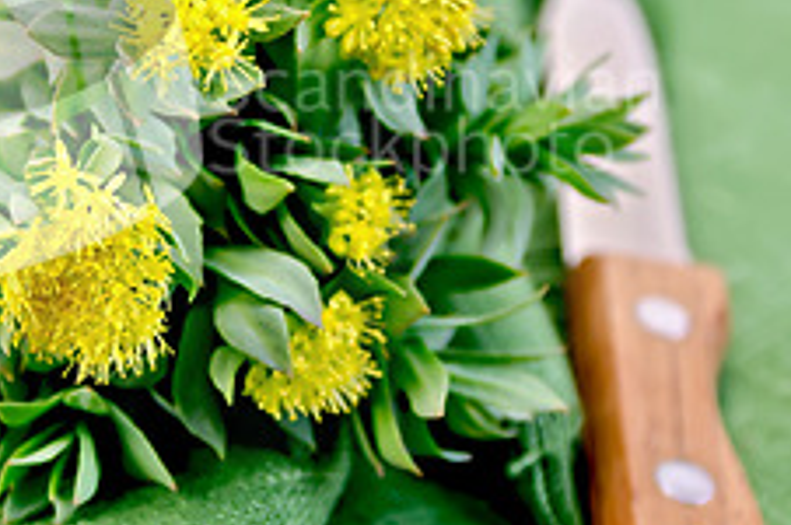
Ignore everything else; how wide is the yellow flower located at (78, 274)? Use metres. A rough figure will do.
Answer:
0.03
